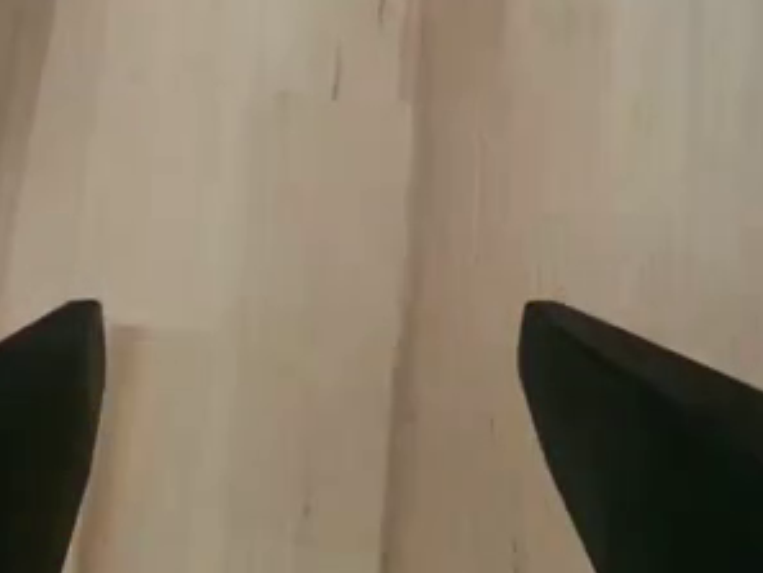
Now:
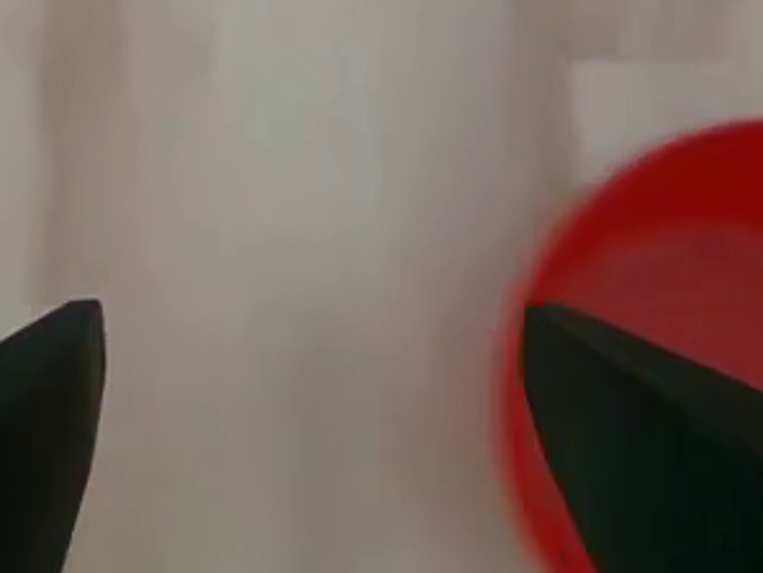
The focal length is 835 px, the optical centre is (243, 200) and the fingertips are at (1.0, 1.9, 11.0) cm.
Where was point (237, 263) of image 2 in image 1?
[631, 267]
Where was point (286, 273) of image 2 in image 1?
[693, 282]
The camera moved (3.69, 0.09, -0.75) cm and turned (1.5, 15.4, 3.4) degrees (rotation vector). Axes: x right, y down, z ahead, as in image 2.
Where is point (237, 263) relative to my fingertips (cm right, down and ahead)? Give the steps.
Match in image 1: (631, 267)
Lens distortion: small
Without the rotation = (631, 267) rotated by (-1.5, -15.4, -3.4) degrees = (387, 268)
Shift in x = 387 − 237 = 150 px
Pixels from centre = 387 − 243 = 144 px
Depth = (focal length × move right − pixels from centre × move ahead) ÷ shift = (835 × 3.69 − 144 × (-0.75)) ÷ 150 = (3081.15 − (-108)) ÷ 150 = 3189.15 ÷ 150 = 21.3 cm
Right of the camera = (x − centre x) × depth ÷ focal length = (237 − 243) × 21.3 ÷ 835 = -0.2 cm
Down from the camera = (y − centre y) × depth ÷ focal length = (263 − 200) × 21.3 ÷ 835 = 1.6 cm
Offset = (right, down, depth) − fingertips = (-0.2, 1.6, 21.3) − (1.0, 1.9, 11.0) = (-1.2, -0.3, 10.3) cm
Between the fingers? no
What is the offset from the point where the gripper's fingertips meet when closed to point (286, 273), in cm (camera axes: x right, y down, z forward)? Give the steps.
Match in image 1: (693, 282)
Lens distortion: small
Without the rotation = (693, 282) rotated by (-1.5, -15.4, -3.4) degrees = (439, 277)
Shift in x = 439 − 286 = 153 px
Pixels from centre = 439 − 243 = 196 px
Depth = (focal length × move right − pixels from centre × move ahead) ÷ shift = (835 × 3.69 − 196 × (-0.75)) ÷ 153 = (3081.15 − (-147)) ÷ 153 = 3228.15 ÷ 153 = 21.1 cm
Right of the camera = (x − centre x) × depth ÷ focal length = (286 − 243) × 21.1 ÷ 835 = 1.1 cm
Down from the camera = (y − centre y) × depth ÷ focal length = (273 − 200) × 21.1 ÷ 835 = 1.8 cm
Offset = (right, down, depth) − fingertips = (1.1, 1.8, 21.1) − (1.0, 1.9, 11.0) = (0.1, -0.1, 10.1) cm
Between the fingers? no
